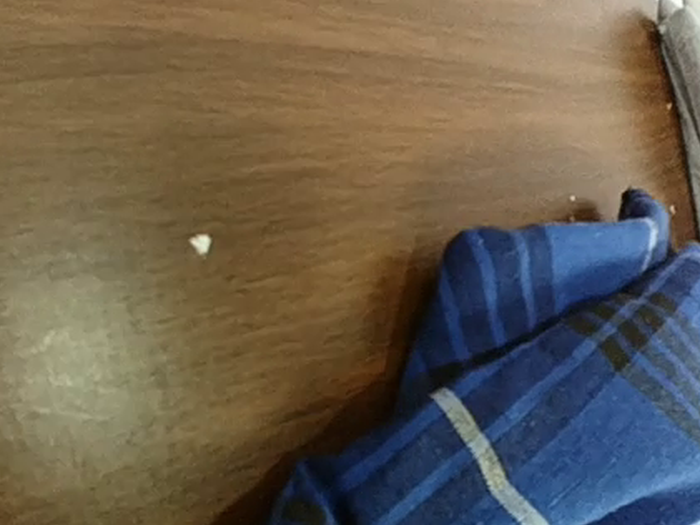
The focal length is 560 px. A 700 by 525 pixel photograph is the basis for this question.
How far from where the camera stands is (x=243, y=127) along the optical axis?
0.102 m

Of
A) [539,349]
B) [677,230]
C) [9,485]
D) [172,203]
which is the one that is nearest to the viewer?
[9,485]

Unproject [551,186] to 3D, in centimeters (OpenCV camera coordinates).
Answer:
(6.7, -2.5, 17.9)

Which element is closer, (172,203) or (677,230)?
(172,203)

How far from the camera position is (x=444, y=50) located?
5.95 inches

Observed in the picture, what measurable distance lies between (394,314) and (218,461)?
50 mm

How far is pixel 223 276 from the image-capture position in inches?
3.75

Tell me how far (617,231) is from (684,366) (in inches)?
1.69

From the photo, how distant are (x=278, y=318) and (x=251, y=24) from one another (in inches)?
2.37

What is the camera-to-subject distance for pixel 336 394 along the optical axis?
0.351 feet

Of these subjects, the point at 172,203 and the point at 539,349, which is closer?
the point at 172,203

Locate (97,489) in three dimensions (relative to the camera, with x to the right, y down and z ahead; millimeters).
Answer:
(-38, 34, 74)

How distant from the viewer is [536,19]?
199 mm

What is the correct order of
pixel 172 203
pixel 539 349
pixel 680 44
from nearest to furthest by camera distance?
pixel 172 203
pixel 539 349
pixel 680 44

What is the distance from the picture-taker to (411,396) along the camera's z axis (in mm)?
113

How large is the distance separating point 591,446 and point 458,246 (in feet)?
0.173

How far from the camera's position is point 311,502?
0.086m

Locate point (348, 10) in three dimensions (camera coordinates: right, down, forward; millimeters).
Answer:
(0, -61, 127)

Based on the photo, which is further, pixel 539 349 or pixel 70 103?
pixel 539 349

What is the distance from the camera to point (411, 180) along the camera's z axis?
13.2 centimetres

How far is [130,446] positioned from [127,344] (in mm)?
16

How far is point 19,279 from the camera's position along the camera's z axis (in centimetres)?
7.2

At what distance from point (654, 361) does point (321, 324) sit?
0.249ft
